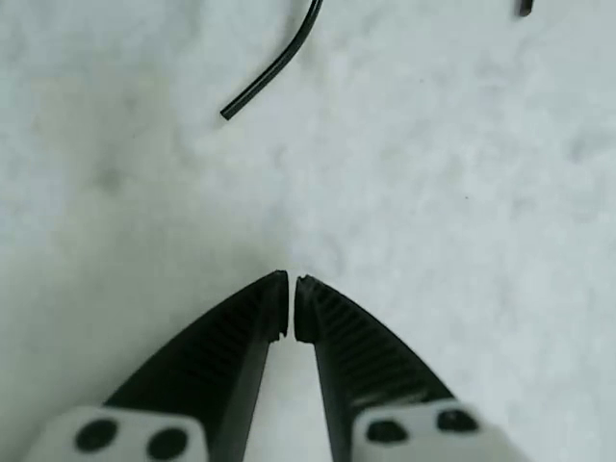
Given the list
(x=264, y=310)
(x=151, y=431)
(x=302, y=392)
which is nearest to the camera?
(x=151, y=431)

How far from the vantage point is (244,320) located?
0.361 feet

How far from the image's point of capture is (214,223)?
0.15 m

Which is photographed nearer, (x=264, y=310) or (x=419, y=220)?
(x=264, y=310)

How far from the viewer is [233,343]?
0.10 m

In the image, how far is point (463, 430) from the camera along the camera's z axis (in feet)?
0.24

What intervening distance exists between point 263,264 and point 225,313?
0.03 metres

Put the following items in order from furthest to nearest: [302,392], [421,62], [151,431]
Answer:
[421,62]
[302,392]
[151,431]

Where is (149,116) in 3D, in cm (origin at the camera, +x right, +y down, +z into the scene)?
(-5.4, -3.8, 15.5)

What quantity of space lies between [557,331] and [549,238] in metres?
0.03

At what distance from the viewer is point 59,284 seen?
143mm

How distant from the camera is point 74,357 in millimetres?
138

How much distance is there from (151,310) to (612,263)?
153 millimetres

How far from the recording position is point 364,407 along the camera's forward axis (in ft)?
0.27

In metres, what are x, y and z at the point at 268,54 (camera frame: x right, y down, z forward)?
(-0.013, -0.062, 0.161)

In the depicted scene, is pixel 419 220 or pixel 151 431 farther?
pixel 419 220

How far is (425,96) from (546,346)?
93 mm

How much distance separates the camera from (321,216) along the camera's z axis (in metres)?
0.15

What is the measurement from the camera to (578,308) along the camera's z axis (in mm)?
143

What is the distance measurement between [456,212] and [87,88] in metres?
0.14

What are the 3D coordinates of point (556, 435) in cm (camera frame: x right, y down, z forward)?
(7.8, 6.5, 13.5)

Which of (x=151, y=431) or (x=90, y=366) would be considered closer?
(x=151, y=431)

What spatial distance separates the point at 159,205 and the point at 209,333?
2.40 inches
